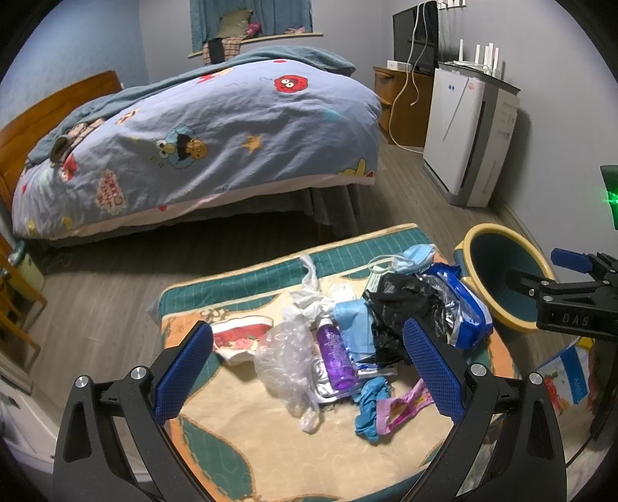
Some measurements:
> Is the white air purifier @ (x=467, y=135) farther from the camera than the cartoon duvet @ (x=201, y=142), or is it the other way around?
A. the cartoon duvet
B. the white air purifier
B
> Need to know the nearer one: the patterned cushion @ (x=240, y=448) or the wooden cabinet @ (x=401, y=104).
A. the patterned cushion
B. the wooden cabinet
A
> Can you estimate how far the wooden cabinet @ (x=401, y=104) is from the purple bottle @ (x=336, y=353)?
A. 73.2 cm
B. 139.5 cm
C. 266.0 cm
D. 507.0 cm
B
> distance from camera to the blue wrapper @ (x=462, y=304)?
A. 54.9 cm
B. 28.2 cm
B
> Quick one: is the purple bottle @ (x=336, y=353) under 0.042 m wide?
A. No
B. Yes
B
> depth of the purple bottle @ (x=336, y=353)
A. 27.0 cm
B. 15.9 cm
A
